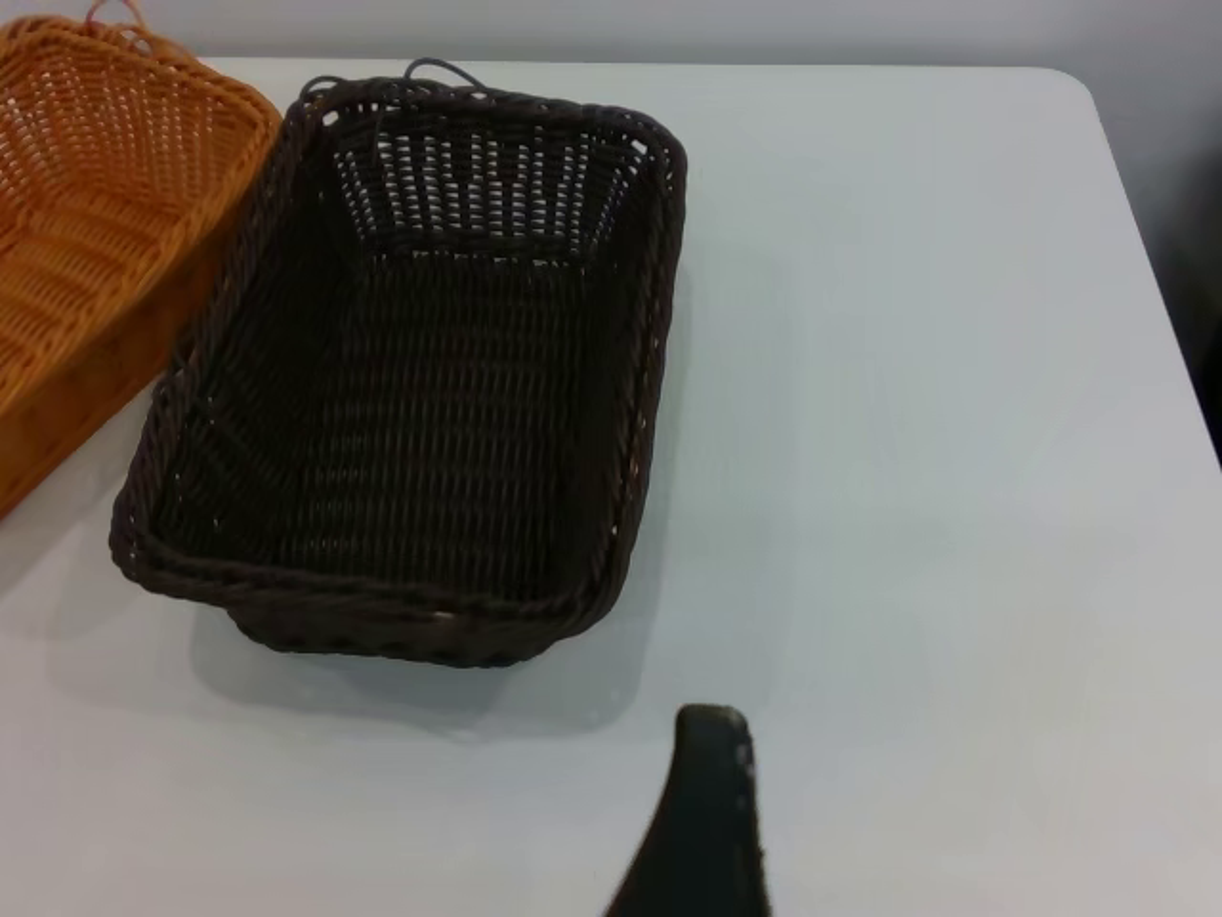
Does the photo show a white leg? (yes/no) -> no
is there a black basket here
(yes/no) -> yes
